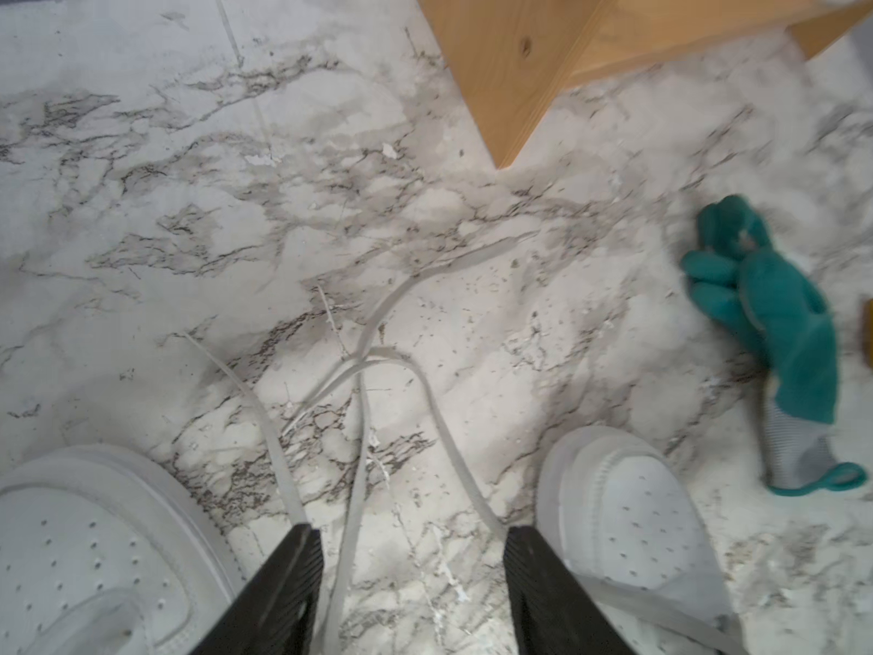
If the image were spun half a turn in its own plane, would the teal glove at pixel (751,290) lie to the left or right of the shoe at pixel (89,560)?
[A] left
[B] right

A

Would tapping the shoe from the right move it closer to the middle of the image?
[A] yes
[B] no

B

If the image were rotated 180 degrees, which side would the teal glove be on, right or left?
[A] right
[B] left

B

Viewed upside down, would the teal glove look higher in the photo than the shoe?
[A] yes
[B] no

B

